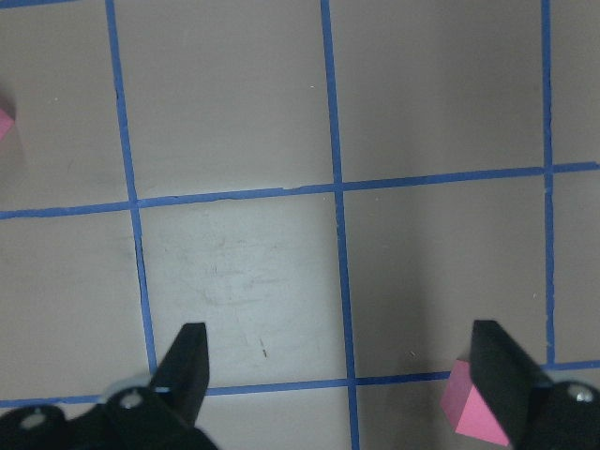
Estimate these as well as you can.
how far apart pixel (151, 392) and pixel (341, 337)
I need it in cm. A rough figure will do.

44

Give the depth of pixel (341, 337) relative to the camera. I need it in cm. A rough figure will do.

52

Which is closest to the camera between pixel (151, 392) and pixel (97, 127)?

pixel (151, 392)

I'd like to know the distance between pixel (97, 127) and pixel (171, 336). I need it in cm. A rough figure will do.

26

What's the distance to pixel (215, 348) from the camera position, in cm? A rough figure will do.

53

